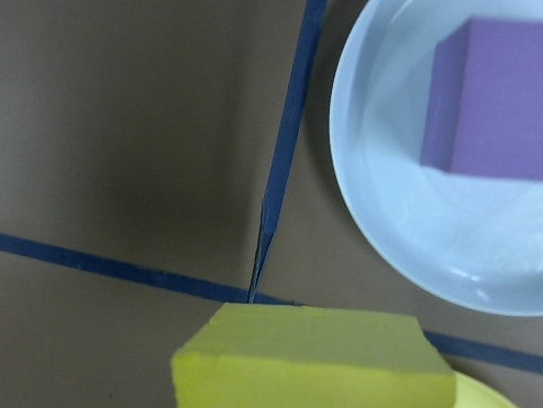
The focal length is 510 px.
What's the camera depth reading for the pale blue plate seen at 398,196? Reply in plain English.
The pale blue plate seen at 398,196 is at a depth of 26.2 cm.
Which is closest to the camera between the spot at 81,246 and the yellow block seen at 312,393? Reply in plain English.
In the depth comparison of the spot at 81,246 and the yellow block seen at 312,393, the closer one is the yellow block seen at 312,393.
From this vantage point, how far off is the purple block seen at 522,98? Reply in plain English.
The purple block seen at 522,98 appears at a camera distance of 18.9 cm.
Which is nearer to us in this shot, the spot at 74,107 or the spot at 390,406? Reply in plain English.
In the comparison between the spot at 74,107 and the spot at 390,406, the closer to the camera is the spot at 390,406.
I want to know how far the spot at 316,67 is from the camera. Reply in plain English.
Seen from the camera, the spot at 316,67 lies at a depth of 26.0 cm.
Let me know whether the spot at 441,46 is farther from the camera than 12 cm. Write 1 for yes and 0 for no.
1
